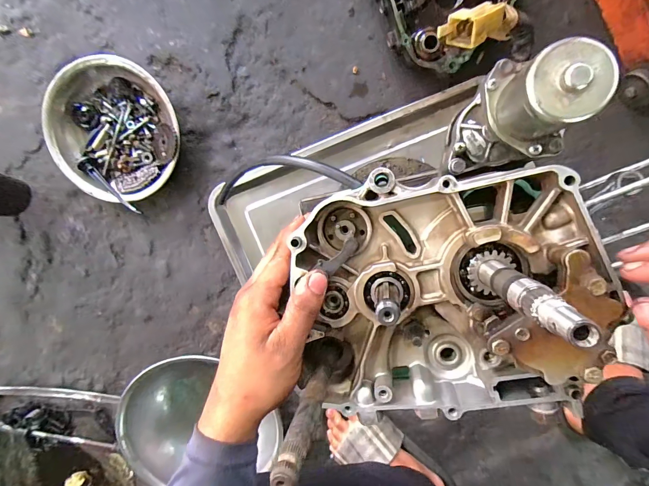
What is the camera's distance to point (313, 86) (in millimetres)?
503

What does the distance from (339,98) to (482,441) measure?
62.7 cm

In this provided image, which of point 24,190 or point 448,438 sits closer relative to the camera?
point 24,190

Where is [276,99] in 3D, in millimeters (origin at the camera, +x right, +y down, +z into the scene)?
(-77, -231, 517)

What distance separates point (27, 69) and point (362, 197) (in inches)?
25.72

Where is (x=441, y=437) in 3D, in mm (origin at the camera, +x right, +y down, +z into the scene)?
(207, 344, 581)

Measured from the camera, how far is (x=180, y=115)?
52.9 cm

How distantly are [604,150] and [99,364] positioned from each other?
3.051 feet

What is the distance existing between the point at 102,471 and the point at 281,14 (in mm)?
868

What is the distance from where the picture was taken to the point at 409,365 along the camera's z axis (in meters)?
0.27

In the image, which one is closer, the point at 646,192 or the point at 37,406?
the point at 646,192

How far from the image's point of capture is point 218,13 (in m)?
0.49

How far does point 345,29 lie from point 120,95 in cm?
36.7

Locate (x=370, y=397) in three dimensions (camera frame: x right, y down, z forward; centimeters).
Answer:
(3.5, 11.7, 25.0)

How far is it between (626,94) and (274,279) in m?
0.56

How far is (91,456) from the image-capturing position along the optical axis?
0.62m

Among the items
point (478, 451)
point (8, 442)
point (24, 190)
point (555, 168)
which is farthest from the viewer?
point (8, 442)

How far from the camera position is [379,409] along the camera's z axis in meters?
0.25

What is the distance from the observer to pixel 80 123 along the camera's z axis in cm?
52.6

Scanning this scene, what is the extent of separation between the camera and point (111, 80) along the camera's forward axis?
511 mm

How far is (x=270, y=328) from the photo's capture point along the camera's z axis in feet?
0.75

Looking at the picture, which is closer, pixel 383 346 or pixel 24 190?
pixel 383 346

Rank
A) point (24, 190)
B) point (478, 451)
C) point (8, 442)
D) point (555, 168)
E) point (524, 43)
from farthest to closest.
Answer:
point (8, 442) > point (478, 451) > point (24, 190) > point (524, 43) > point (555, 168)
